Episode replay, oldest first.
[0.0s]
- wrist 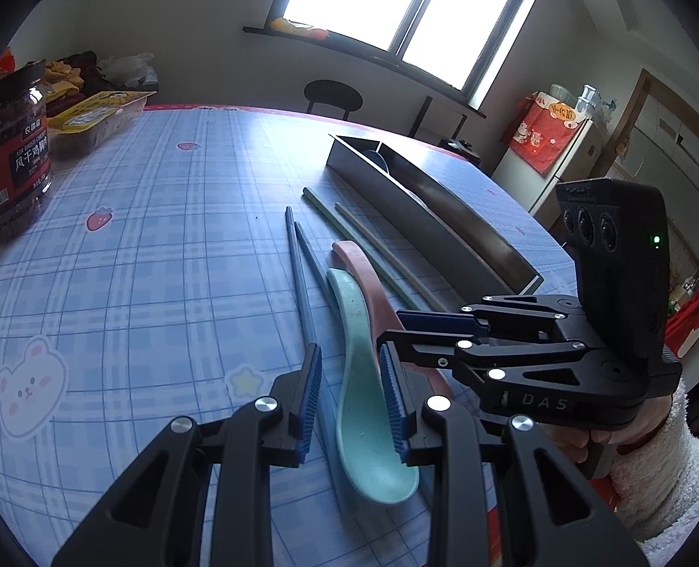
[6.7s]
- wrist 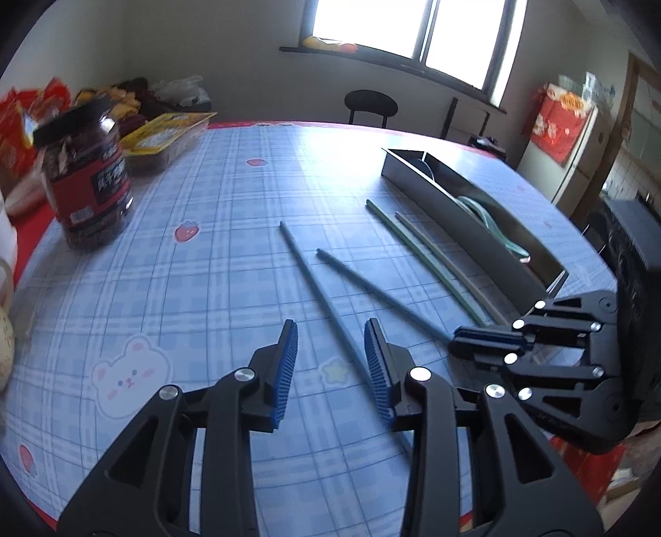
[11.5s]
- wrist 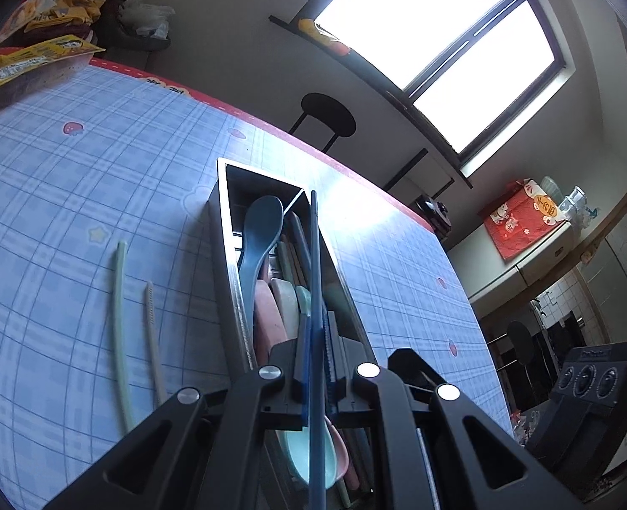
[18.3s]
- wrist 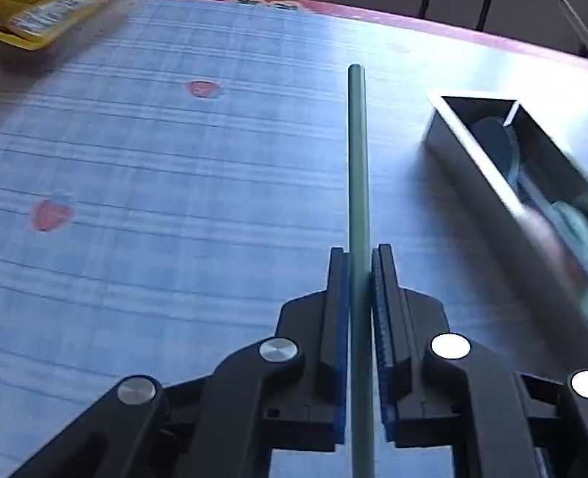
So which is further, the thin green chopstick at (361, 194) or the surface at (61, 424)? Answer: the surface at (61, 424)
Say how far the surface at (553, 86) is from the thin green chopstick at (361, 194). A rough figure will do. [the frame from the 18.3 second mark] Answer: 45cm
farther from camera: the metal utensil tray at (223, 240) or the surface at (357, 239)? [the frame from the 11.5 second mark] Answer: the surface at (357, 239)
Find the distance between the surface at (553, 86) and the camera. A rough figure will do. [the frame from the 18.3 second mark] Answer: 45cm
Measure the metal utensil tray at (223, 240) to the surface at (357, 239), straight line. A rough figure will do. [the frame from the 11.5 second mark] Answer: 22cm
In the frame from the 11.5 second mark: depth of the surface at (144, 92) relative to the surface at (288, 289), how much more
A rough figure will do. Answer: 6cm
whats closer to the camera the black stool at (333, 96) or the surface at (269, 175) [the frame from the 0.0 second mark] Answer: the surface at (269, 175)
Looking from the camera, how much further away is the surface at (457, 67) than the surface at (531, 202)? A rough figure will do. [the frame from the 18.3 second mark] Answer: 16cm
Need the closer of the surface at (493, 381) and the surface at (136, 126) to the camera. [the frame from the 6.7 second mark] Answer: the surface at (493, 381)
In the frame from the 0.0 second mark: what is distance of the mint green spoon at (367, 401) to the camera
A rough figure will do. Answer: 13cm
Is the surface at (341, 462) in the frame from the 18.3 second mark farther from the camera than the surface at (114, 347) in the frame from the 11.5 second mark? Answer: yep
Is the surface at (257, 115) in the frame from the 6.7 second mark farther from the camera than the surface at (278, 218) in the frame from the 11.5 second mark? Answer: yep
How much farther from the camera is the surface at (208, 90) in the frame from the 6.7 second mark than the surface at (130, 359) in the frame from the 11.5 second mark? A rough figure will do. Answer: 74cm
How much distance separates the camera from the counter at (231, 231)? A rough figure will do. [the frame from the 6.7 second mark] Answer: 22cm
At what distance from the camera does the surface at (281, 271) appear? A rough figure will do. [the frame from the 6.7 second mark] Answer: 19cm
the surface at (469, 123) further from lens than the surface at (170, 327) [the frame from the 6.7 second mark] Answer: yep
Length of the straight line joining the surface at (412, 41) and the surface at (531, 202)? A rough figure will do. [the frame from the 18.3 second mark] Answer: 27cm
